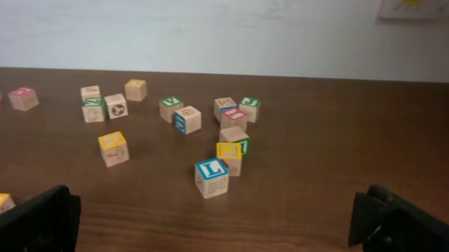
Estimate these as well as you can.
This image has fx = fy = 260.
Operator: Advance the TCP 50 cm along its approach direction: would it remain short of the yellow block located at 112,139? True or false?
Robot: false
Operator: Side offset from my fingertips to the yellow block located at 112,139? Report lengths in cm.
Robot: left by 12.0 cm
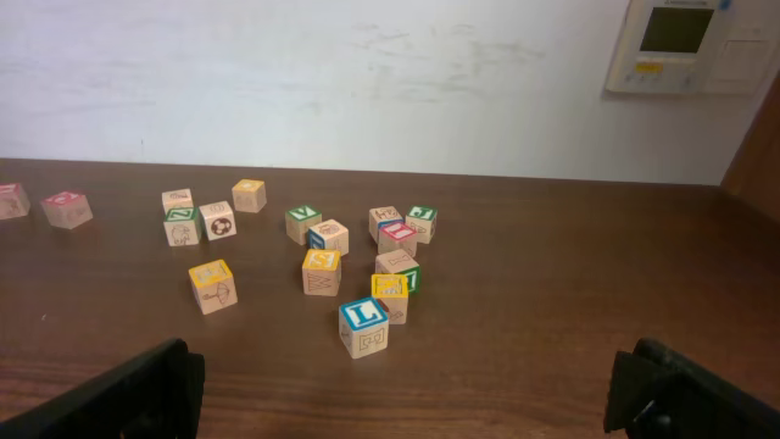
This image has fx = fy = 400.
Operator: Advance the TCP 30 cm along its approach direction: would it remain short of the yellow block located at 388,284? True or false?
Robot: false
